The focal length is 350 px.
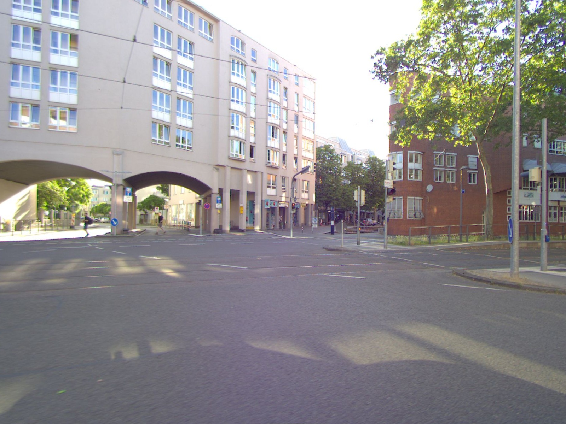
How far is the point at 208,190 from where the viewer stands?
36712mm

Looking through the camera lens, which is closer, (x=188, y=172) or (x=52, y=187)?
(x=188, y=172)

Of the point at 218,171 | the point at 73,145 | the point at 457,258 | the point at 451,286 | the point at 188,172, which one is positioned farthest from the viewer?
the point at 218,171

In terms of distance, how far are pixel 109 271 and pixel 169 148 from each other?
24.3 meters

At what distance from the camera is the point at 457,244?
1859cm

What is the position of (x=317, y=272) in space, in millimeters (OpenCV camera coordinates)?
(907, 1491, 8926)

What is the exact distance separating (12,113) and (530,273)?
33.2 meters

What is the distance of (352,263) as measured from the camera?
35.6ft

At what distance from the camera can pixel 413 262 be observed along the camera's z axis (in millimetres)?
11426

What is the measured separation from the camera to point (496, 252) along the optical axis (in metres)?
15.2

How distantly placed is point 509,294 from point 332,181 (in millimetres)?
56290

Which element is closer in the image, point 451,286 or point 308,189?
point 451,286

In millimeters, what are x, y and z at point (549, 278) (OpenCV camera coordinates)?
(6375, 1532, 8065)

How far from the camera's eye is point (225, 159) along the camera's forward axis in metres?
35.9

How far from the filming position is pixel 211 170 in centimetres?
3493

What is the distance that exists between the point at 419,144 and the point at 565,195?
23860mm

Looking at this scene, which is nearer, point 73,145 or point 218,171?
point 73,145

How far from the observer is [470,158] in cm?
4070

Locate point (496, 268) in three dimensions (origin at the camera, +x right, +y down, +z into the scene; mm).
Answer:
(6101, 1561, 9711)

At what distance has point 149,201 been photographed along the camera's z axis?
65152 millimetres

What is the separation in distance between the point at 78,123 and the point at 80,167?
638 centimetres

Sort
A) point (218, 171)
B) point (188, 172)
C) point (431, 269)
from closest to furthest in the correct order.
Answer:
point (431, 269) < point (188, 172) < point (218, 171)

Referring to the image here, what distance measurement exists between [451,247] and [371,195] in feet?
187
